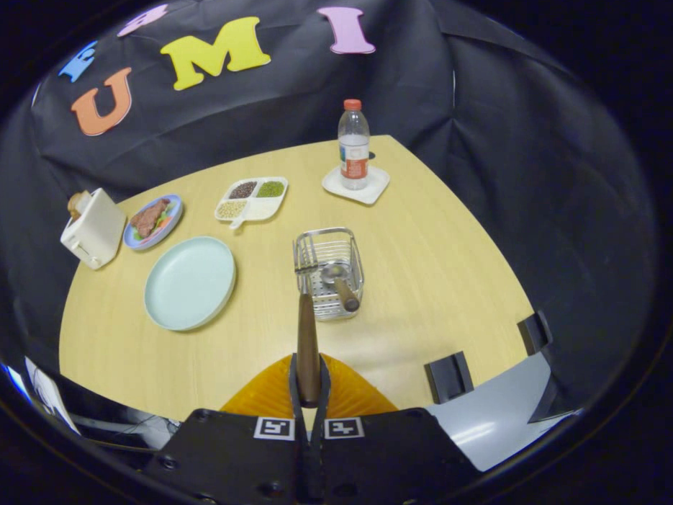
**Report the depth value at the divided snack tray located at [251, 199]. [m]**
0.501

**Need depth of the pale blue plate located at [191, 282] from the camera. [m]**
0.367

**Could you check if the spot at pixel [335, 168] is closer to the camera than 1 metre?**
yes

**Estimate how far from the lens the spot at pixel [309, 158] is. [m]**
0.647

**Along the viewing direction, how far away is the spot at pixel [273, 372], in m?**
0.108

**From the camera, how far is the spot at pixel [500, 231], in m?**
0.746

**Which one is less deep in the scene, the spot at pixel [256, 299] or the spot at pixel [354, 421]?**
spot at pixel [354, 421]

